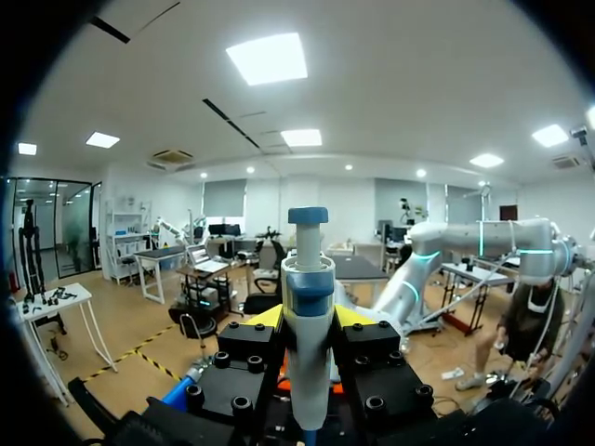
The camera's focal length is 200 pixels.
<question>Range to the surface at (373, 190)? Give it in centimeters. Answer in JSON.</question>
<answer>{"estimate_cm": 521.3}</answer>
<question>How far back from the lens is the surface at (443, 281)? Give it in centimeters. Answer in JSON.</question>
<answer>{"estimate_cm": 365.5}</answer>
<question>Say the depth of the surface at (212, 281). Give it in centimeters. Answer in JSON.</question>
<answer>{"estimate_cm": 279.4}</answer>
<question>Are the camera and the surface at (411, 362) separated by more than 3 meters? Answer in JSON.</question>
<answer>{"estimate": false}</answer>
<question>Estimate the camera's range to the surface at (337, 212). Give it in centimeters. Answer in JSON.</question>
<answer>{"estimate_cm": 530.1}</answer>
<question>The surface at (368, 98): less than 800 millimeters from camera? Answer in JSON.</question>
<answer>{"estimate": false}</answer>
